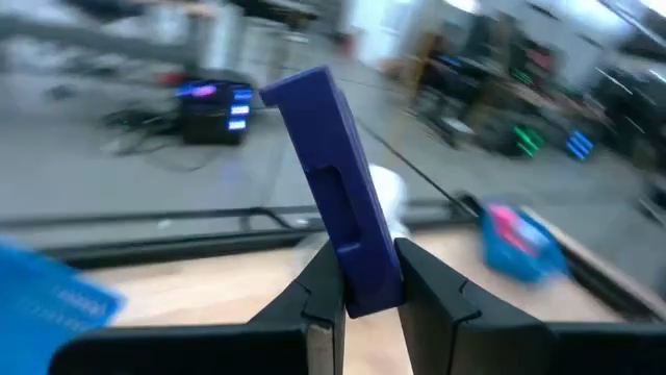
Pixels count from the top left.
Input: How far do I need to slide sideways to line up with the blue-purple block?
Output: left by 11 mm
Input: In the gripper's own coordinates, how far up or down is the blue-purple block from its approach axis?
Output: up by 30 mm
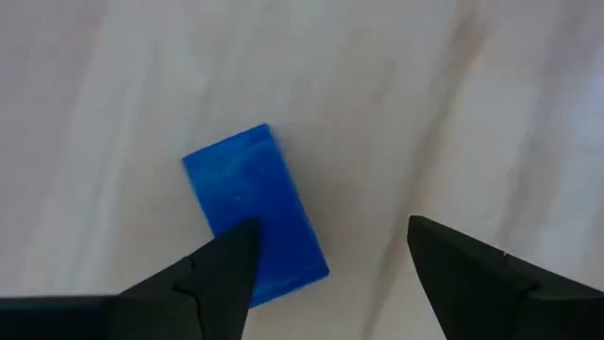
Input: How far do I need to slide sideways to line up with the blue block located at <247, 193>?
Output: left by 30 mm
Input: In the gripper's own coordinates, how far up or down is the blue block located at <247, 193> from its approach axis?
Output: up by 13 mm
